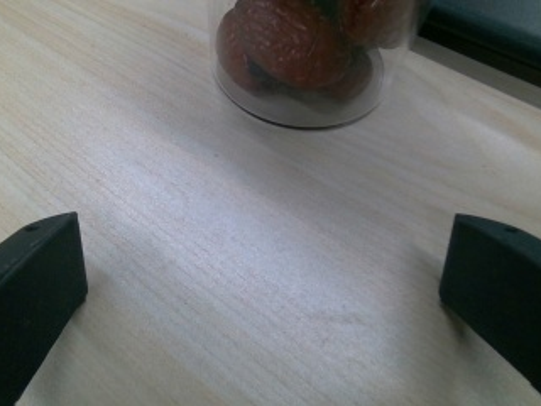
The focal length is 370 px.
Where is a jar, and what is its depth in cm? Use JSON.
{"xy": [310, 53], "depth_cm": 9.8}
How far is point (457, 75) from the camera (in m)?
0.131
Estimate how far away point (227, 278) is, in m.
0.098
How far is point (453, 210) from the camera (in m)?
0.107
